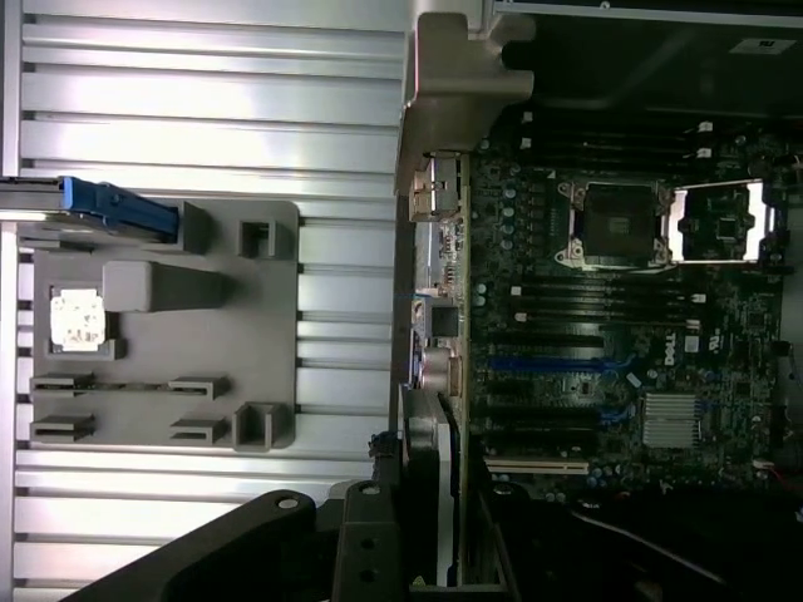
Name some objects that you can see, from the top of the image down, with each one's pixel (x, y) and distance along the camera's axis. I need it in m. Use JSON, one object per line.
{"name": "black ram slot", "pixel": [670, 127], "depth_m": 0.396}
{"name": "black ram slot", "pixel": [577, 137], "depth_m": 0.396}
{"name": "black ram slot", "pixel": [604, 149], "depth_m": 0.397}
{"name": "black ram slot", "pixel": [556, 162], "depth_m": 0.397}
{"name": "blue plastic part", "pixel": [113, 206], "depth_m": 0.286}
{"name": "green computer motherboard", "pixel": [625, 282], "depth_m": 0.401}
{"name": "black ram slot", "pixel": [533, 284], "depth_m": 0.398}
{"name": "black ram slot", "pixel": [546, 290], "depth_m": 0.399}
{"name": "black ram slot", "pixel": [580, 301], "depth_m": 0.401}
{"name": "black ram slot", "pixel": [558, 306], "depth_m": 0.400}
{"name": "black ram slot", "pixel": [599, 317], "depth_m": 0.401}
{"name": "black ram slot", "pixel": [520, 317], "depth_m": 0.382}
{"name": "black ram slot", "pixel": [513, 337], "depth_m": 0.401}
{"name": "blue plastic part", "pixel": [553, 365], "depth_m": 0.402}
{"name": "blue plastic part", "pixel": [607, 418], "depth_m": 0.397}
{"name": "silver heatsink", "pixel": [670, 420], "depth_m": 0.401}

